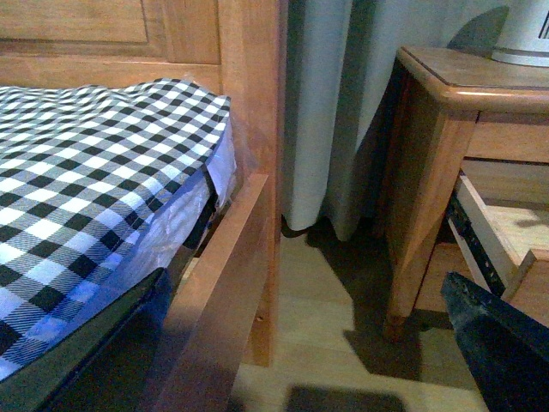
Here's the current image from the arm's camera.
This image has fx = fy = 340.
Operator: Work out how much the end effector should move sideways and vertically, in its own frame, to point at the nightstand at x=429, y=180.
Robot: 0.206 m right and 0.130 m down.
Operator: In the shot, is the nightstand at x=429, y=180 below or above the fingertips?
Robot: Above.
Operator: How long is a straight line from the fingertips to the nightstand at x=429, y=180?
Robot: Approximately 0.427 m.
